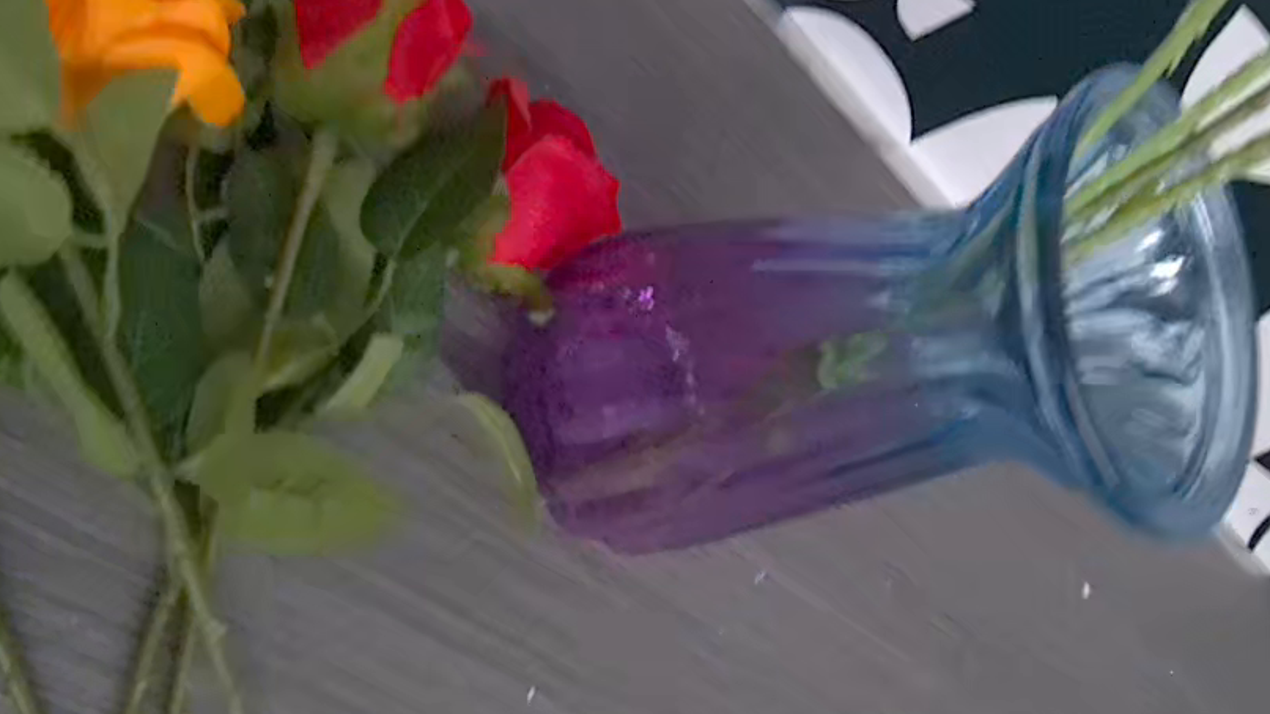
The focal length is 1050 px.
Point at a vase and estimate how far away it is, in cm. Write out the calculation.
Pixel: (745, 373)
Endpoints: (547, 508), (1246, 270)
Size in pixels = sqrt((1246 - 547)^2 + (508 - 270)^2) = 738 px
Real size: about 22.5 cm
Distance from the camera = focal length * real size / size in pixels = 1050 * 22.5 / 738 = 32.0 cm
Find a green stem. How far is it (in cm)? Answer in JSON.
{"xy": [125, 386], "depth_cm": 26.0}
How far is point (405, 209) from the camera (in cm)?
29.7
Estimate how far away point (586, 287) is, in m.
0.341
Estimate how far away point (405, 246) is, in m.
0.296
